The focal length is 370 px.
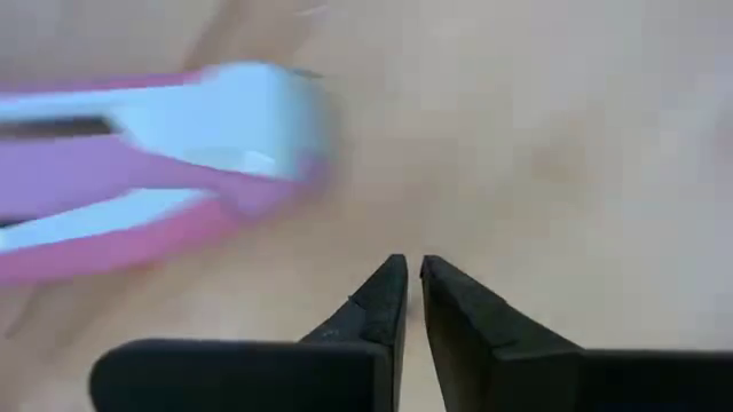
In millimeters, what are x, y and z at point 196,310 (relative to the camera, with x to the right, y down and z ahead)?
(-76, 44, 161)

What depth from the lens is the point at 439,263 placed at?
3.89 inches

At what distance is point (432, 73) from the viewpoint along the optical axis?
135 millimetres

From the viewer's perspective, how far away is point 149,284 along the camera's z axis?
16.3 cm

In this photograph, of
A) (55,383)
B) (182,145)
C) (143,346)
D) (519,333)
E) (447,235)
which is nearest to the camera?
(143,346)

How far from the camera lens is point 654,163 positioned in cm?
12.7

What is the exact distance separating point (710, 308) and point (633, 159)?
5.9 cm

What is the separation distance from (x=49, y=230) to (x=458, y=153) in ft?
0.450

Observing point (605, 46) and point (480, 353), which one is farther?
point (605, 46)

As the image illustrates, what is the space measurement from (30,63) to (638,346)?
0.894 ft

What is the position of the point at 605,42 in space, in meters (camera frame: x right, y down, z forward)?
(0.080, -0.057, 0.125)

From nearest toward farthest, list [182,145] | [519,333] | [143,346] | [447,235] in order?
[143,346] → [519,333] → [182,145] → [447,235]

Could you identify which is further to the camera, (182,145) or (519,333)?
(182,145)

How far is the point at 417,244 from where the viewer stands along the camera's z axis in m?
0.143

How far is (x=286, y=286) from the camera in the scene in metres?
0.153

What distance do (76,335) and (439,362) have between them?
17.7cm

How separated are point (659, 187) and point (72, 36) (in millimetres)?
238

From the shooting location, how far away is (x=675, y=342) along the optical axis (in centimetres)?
13.2

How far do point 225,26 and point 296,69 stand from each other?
0.111 ft

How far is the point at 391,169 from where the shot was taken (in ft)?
0.464

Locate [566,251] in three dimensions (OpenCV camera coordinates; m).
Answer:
(0.072, 0.015, 0.135)

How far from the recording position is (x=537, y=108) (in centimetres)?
13.1
